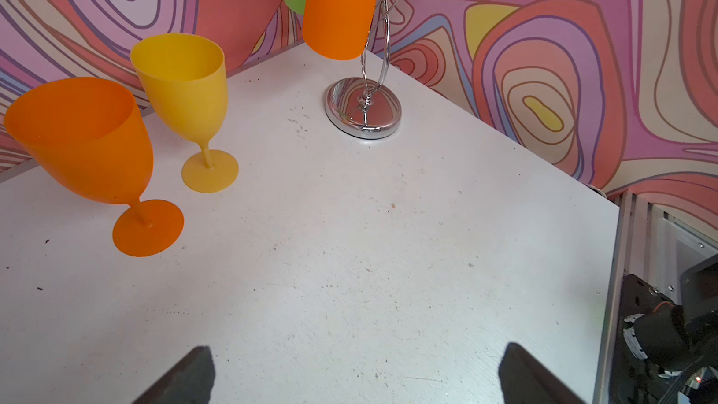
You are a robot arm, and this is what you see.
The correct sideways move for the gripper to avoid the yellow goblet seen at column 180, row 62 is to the right.
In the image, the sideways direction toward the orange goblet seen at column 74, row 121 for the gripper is left.
